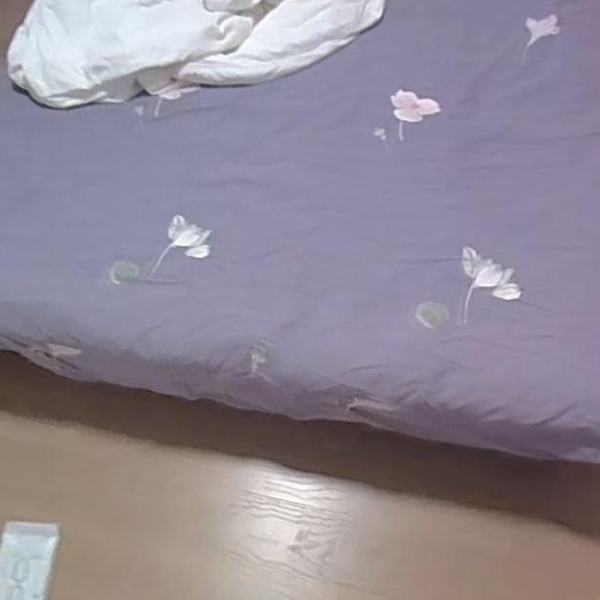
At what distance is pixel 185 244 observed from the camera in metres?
1.197

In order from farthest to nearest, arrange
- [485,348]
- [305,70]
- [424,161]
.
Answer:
[305,70]
[424,161]
[485,348]

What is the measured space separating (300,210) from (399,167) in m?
0.258

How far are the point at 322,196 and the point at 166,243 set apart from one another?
339mm

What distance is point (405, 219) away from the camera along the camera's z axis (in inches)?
48.59

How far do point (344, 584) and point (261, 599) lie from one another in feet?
0.522

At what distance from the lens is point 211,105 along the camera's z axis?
4.723 ft

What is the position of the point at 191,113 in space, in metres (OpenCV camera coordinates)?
(-0.265, -0.457, 1.430)

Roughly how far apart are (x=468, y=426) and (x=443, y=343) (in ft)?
0.486

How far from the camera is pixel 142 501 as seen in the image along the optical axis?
1233 millimetres

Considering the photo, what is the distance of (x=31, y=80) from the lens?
55.61 inches

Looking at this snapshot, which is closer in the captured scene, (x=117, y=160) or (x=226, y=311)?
(x=226, y=311)

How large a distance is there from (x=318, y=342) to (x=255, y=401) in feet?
0.635

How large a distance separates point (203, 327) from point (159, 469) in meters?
0.384

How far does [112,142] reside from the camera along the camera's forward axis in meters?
1.393

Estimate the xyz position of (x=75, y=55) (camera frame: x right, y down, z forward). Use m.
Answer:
(-0.557, -0.607, 1.417)

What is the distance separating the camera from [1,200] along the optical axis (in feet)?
4.099

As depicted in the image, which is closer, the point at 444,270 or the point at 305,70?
the point at 444,270

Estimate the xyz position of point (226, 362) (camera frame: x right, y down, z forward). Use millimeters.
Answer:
(-130, 108, 1059)

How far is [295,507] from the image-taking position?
1.253m

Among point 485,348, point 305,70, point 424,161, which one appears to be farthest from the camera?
point 305,70

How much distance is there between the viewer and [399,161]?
1339mm
